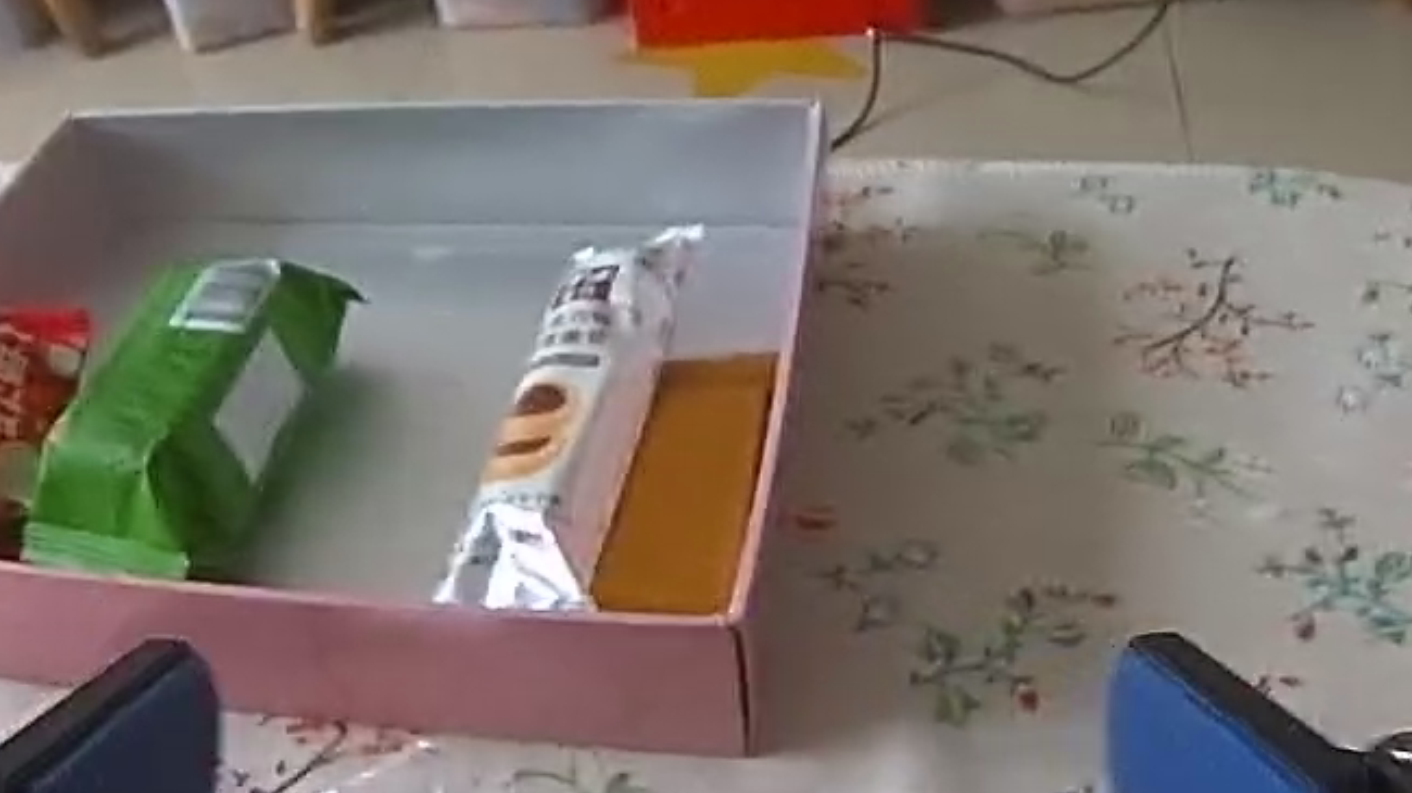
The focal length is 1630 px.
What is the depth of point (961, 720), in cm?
33.5
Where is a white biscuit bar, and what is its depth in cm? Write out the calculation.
Location: (574, 420)
Edges: (511, 398), (639, 439)
Apparent span = √((639 − 511)² + (439 − 398)²) = 134 px
Real span ≈ 3.2 cm
Distance from the camera = focal length × real span / apparent span = 1630 × 3.2 / 134 = 38.9 cm
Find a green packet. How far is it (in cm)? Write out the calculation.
Location: (198, 409)
Edges: (88, 374), (278, 464)
Apparent span = √((278 − 88)² + (464 − 374)²) = 210 px
Real span ≈ 5.3 cm
Distance from the camera = focal length × real span / apparent span = 1630 × 5.3 / 210 = 41.1 cm
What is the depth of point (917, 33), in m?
1.187
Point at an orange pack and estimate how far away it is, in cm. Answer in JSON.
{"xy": [698, 479], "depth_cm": 38.9}
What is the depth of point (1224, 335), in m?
0.420
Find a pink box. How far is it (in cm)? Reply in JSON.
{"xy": [274, 644], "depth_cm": 33.9}
